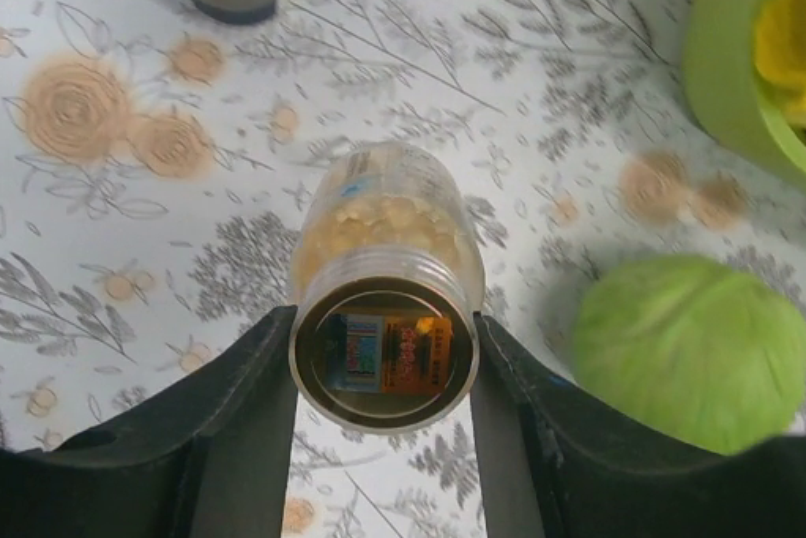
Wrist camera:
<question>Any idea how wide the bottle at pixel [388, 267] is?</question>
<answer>It's about 4.6cm across.</answer>
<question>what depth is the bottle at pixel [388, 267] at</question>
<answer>It's 12.4cm away.</answer>
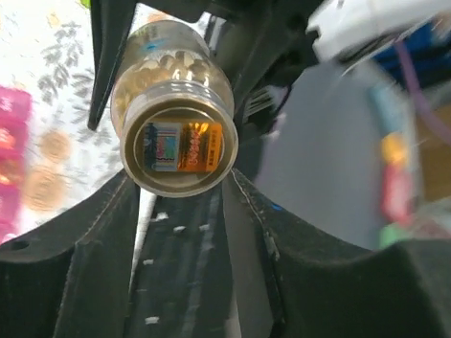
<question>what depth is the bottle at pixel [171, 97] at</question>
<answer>It's 11.7cm away.</answer>
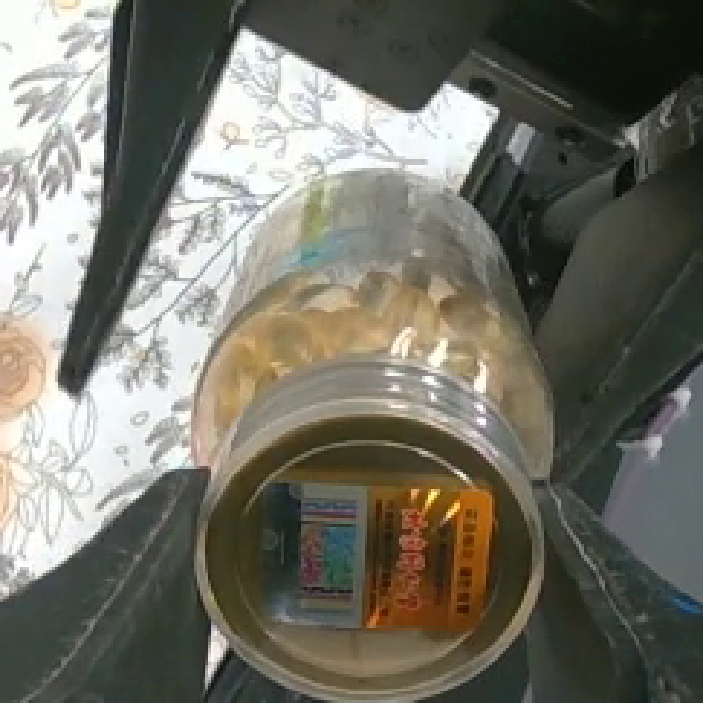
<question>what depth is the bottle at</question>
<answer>It's 12.2cm away.</answer>
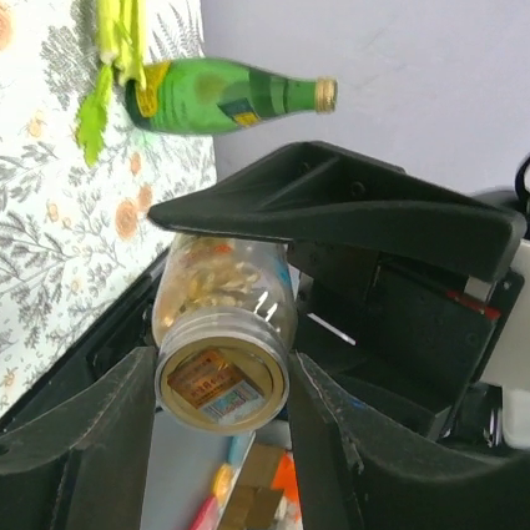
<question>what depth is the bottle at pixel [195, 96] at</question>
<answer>It's 42.5cm away.</answer>
